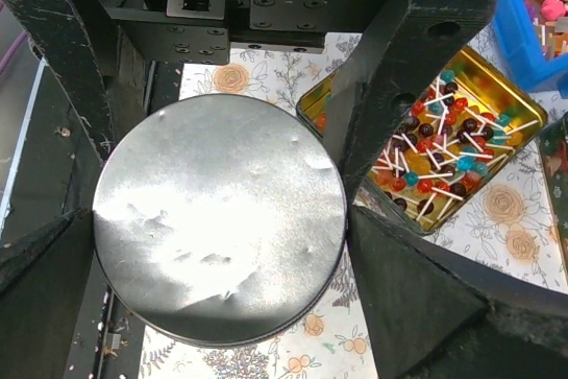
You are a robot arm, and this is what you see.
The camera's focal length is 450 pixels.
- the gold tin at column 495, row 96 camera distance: 449 millimeters.
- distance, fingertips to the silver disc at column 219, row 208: 7 millimeters.
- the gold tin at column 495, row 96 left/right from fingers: Right by 275 millimeters.
